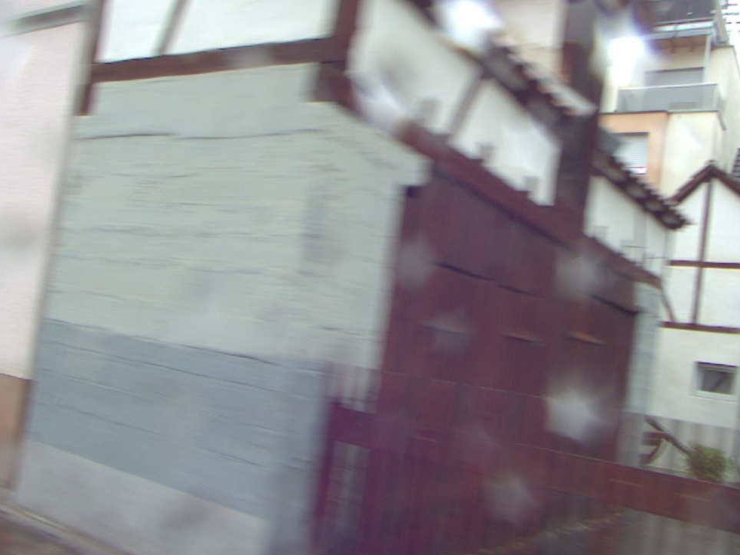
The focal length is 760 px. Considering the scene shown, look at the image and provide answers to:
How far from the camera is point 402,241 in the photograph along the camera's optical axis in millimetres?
4768

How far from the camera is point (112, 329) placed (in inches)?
188

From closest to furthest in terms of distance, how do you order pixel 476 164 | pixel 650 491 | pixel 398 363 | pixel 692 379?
pixel 398 363 → pixel 476 164 → pixel 650 491 → pixel 692 379

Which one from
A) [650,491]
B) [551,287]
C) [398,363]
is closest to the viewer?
[398,363]

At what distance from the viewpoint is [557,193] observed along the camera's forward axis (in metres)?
6.72

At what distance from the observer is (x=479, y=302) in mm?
5637

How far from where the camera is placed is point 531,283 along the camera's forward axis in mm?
6381

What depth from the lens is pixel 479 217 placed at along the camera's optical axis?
5589 millimetres

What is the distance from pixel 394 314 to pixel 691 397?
37.9ft

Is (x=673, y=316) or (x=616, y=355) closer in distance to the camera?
(x=616, y=355)

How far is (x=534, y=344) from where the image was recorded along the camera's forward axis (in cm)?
648

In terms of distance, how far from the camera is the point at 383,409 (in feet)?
13.1

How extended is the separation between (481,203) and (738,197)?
10.9 meters

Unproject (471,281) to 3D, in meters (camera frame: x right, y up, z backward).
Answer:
(0.75, -0.03, -5.51)

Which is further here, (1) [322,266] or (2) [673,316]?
(2) [673,316]

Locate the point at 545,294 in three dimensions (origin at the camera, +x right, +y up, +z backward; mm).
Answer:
(1545, -143, -6615)

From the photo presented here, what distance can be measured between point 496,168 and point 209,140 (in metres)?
2.16

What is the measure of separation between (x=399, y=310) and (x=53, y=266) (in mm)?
2702

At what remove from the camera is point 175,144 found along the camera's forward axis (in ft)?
15.4

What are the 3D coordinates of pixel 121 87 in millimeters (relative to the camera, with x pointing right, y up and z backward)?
(-1637, 1199, -5085)

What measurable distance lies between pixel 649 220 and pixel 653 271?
680 millimetres

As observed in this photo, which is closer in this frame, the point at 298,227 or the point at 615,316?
the point at 298,227

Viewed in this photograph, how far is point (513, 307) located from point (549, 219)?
2.93 ft
